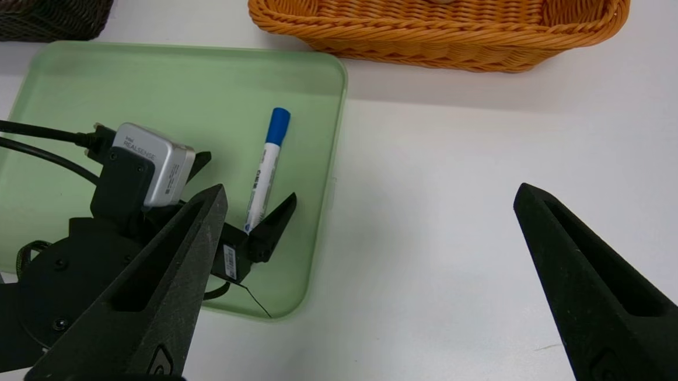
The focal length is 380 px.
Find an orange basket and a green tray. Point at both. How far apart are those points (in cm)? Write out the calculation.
Orange basket: at (477, 35), depth ≈ 28.6 cm
Green tray: at (200, 92), depth ≈ 41.1 cm
Gap in the image plane ≈ 25.6 cm
Depth gap = 41.1 − 28.6 = 12.5 cm
Total distance = √(gap in the image plane² + depth gap²) = √(25.6² + 12.5²) = 28.5 cm
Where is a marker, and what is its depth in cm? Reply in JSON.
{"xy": [280, 114], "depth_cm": 37.1}
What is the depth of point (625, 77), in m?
0.35
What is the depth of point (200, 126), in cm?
40.0
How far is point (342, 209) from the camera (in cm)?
35.5
